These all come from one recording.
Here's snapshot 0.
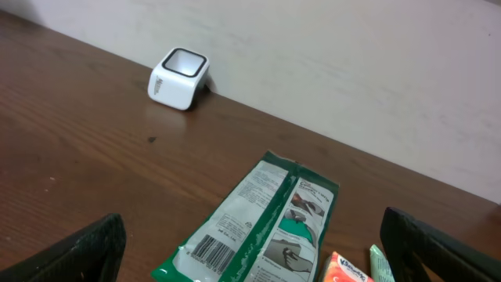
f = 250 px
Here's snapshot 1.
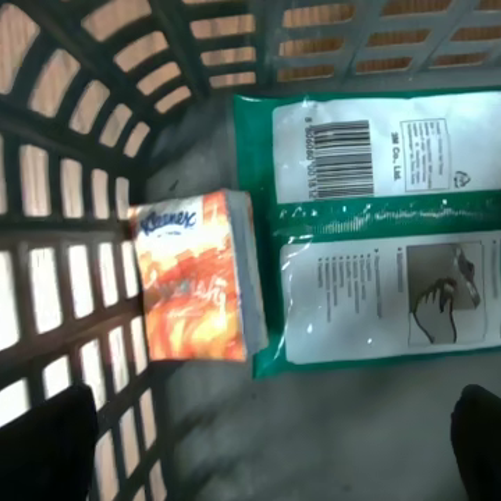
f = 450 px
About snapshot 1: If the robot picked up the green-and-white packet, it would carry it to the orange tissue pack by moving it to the left in the frame.
